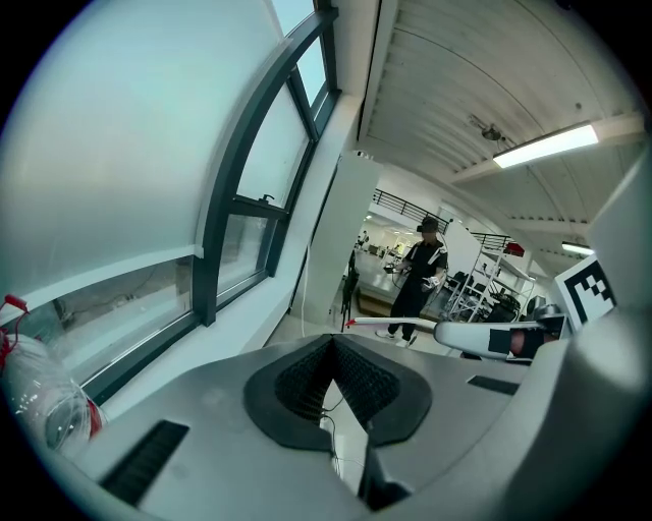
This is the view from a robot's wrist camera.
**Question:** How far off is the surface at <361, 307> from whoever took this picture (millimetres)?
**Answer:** around 2421 mm

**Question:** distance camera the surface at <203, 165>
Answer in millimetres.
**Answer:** around 490 mm

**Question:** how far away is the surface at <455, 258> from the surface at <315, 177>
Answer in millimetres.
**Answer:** around 4703 mm

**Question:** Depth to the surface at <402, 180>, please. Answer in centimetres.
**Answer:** around 371.1 cm

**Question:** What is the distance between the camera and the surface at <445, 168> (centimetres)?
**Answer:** around 229.2 cm

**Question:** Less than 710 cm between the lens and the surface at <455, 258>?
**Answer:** yes

